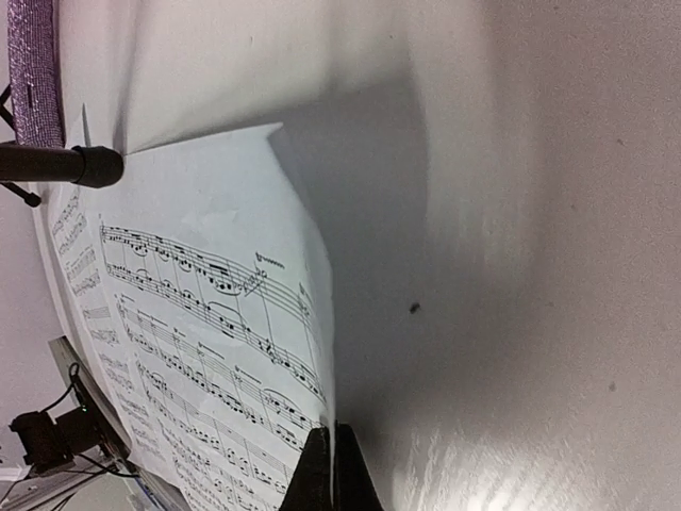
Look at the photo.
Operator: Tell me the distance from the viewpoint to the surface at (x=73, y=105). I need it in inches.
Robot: 7.1
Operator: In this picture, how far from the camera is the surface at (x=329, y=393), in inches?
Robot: 3.8
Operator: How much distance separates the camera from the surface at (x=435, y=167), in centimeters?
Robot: 6.0
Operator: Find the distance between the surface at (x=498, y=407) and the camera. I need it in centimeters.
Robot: 6.4
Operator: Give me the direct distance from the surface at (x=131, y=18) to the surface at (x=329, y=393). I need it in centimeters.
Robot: 15.7
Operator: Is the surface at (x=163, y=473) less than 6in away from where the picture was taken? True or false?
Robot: False
